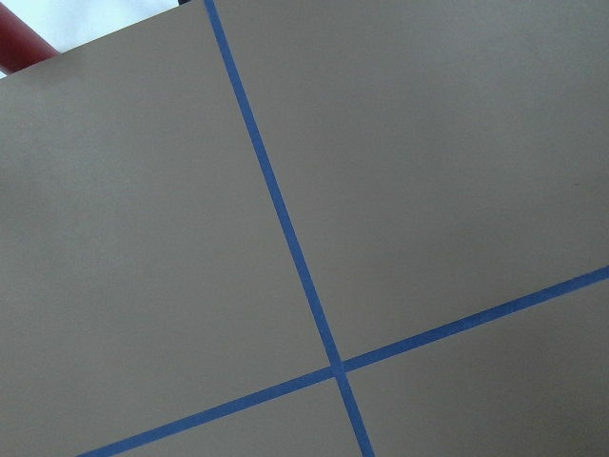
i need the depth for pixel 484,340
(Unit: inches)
15.2 inches
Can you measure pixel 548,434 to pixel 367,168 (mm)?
277 millimetres
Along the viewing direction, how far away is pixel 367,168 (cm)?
41.9 centimetres
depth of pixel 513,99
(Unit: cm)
41.5 centimetres
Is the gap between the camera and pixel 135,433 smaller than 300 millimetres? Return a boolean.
false
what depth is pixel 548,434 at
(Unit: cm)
37.0 centimetres
